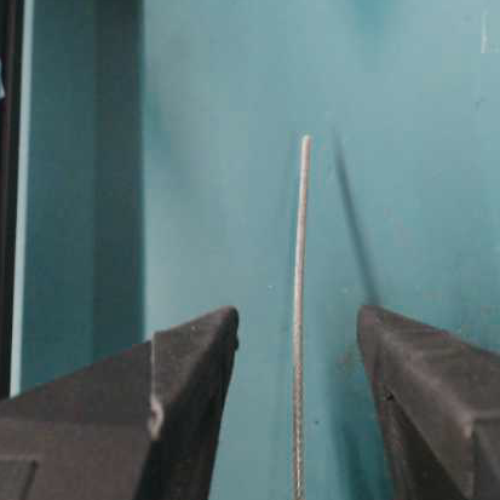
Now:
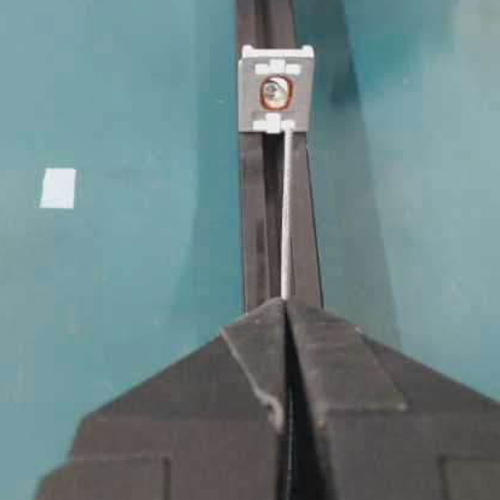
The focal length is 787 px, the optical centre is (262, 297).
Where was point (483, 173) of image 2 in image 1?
[276, 33]
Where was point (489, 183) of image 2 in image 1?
[281, 47]
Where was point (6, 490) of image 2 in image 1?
out of view
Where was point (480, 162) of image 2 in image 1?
[274, 17]
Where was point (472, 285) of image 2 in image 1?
[237, 195]
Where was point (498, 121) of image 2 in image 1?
out of view
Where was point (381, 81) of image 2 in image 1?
out of view
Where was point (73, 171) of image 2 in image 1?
out of view
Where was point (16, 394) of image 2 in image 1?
out of view
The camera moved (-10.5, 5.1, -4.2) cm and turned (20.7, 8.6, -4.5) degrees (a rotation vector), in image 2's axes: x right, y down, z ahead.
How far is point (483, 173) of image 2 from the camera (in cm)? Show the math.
In image 1: (276, 33)
Lens distortion: small
Corrected for the turn = (276, 33) rotated by (-20.7, -8.6, 4.5) degrees = (167, 323)
Disparity in x = 167 - 483 = -316 px
Pixels from centre = 167 - 262 = -95 px
Depth = (focal length × move right - pixels from centre × move ahead) / disparity = (787 × (-10.5) - (-95) × (-4.2)) / (-316) = (-8263.5 - 399) / (-316) = -8662.5 / (-316) = 27.4 cm
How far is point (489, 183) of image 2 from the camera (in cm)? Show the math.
In image 1: (281, 47)
Lens distortion: small
Corrected for the turn = (281, 47) rotated by (-20.7, -8.6, 4.5) degrees = (171, 336)
Disparity in x = 171 - 489 = -318 px
Pixels from centre = 171 - 262 = -91 px
Depth = (focal length × move right - pixels from centre × move ahead) / disparity = (787 × (-10.5) - (-91) × (-4.2)) / (-318) = (-8263.5 - 382.2) / (-318) = -8645.7 / (-318) = 27.2 cm
